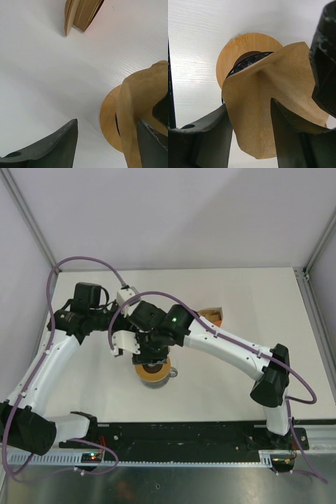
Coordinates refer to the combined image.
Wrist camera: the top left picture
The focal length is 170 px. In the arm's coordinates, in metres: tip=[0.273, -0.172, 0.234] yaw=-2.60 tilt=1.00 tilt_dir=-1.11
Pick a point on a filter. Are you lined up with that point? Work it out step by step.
Filter: at (142, 97)
Where the gripper would land, going straight down: (98, 122)
Error right in the picture: about 0.042 m
Error up in the picture: about 0.026 m
Picture right, in the arm's axes = (cos(yaw), sin(yaw)) = (cos(-2.60), sin(-2.60)) = (-0.857, -0.516)
Picture up, in the arm's axes = (-sin(yaw), cos(yaw)) = (0.516, -0.857)
Move = error right * picture right + error up * picture up = 0.042 * (-0.857, -0.516) + 0.026 * (0.516, -0.857) = (-0.023, -0.044) m
Target = tip + move = (0.273, -0.172) + (-0.023, -0.044) = (0.250, -0.216) m
Length of the move = sqrt((-0.023)^2 + (-0.044)^2) = 0.050 m
Lined up (within 0.02 m)? 0.050 >= 0.02, so no
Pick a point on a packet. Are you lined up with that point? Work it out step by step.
Packet: at (81, 11)
Where the gripper would land, going straight down: (98, 122)
Error right in the picture: about -0.032 m
Error up in the picture: about 0.222 m
Picture right, in the arm's axes = (cos(yaw), sin(yaw)) = (cos(-2.60), sin(-2.60)) = (-0.857, -0.516)
Picture up, in the arm's axes = (-sin(yaw), cos(yaw)) = (0.516, -0.857)
Move = error right * picture right + error up * picture up = -0.032 * (-0.857, -0.516) + 0.222 * (0.516, -0.857) = (0.142, -0.174) m
Target = tip + move = (0.273, -0.172) + (0.142, -0.174) = (0.415, -0.346) m
Length of the move = sqrt(0.142^2 + (-0.174)^2) = 0.225 m
Lined up (within 0.02 m)? 0.225 >= 0.02, so no
